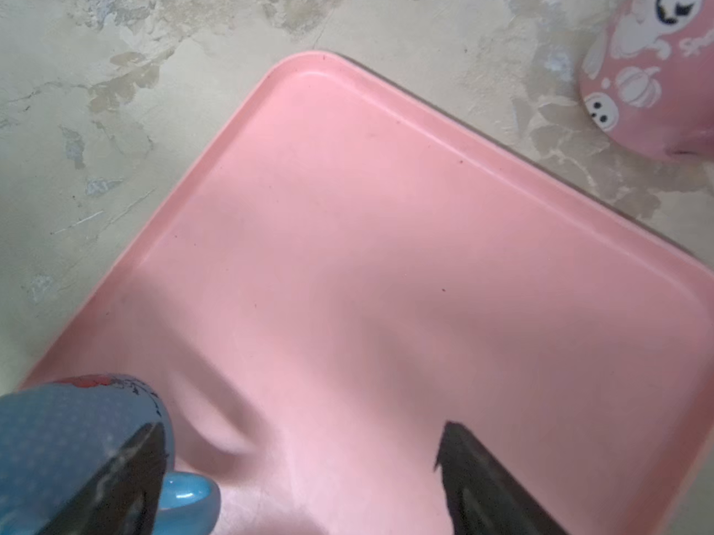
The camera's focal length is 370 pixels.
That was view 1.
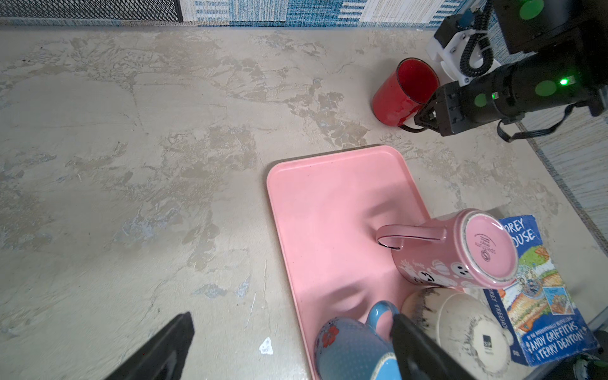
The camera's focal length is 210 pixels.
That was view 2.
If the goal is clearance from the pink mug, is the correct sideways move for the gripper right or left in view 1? left
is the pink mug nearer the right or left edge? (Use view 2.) right
